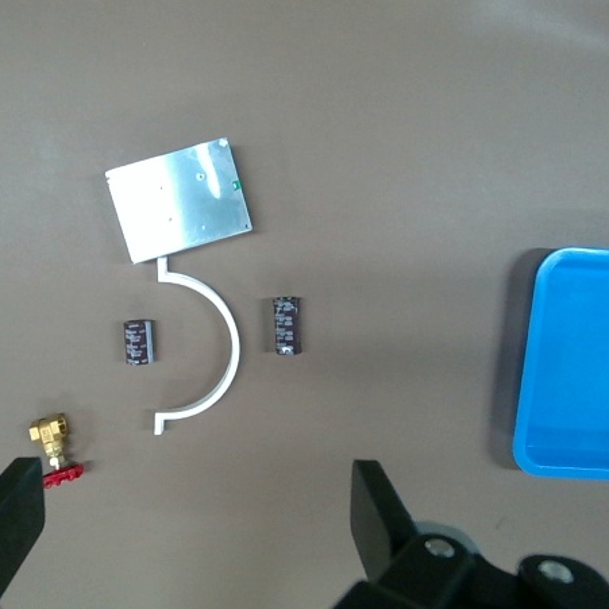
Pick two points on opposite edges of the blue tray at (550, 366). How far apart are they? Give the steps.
Real size ≈ 26.2 cm
Edges: (584, 478), (594, 250)
Apparent size = √((594 - 584)² + (478 - 250)²) = 228 px
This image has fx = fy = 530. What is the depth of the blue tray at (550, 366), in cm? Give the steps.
Depth = focal length · real size / apparent size = 530 · 26.2 / 228 = 60.9 cm
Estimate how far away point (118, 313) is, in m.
0.590
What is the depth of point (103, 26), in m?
0.553
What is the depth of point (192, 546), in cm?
62.5
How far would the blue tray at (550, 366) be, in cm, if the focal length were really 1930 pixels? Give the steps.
Depth = focal length · real size / apparent size = 1930 · 26.2 / 228 = 221.8 cm
